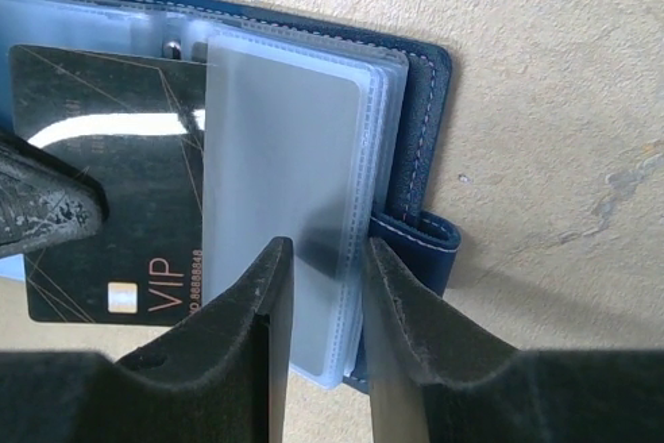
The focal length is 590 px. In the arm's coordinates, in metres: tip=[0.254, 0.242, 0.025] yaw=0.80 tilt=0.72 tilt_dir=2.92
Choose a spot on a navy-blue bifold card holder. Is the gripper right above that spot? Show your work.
Navy-blue bifold card holder: at (319, 84)
Going straight down, the gripper lands at: (329, 244)
Error right in the picture ≈ -0.002 m
Error up in the picture ≈ 0.042 m
Picture right, in the arm's axes = (cos(yaw), sin(yaw)) = (cos(0.80), sin(0.80)) = (0.697, 0.717)
Picture up, in the arm's axes = (-sin(yaw), cos(yaw)) = (-0.717, 0.697)
Move = error right × picture right + error up × picture up = -0.002 × (0.697, 0.717) + 0.042 × (-0.717, 0.697) = (-0.032, 0.028) m
Goal = tip + move = (0.254, 0.242) + (-0.032, 0.028) = (0.222, 0.270) m
Length of the move = √((-0.032)² + 0.028²) = 0.043 m
Lined up (within 0.02 m)? 0.043 ≥ 0.02, so no
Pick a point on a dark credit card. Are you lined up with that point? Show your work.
Dark credit card: at (108, 107)
Going straight down, the gripper lands at: (329, 244)
Error right in the picture ≈ -0.062 m
Error up in the picture ≈ 0.033 m
Picture right, in the arm's axes = (cos(yaw), sin(yaw)) = (cos(0.80), sin(0.80)) = (0.697, 0.717)
Picture up, in the arm's axes = (-sin(yaw), cos(yaw)) = (-0.717, 0.697)
Move = error right × picture right + error up × picture up = -0.062 × (0.697, 0.717) + 0.033 × (-0.717, 0.697) = (-0.067, -0.021) m
Goal = tip + move = (0.254, 0.242) + (-0.067, -0.021) = (0.187, 0.221) m
Length of the move = √((-0.067)² + (-0.021)²) = 0.070 m
Lined up (within 0.02 m)? 0.070 ≥ 0.02, so no
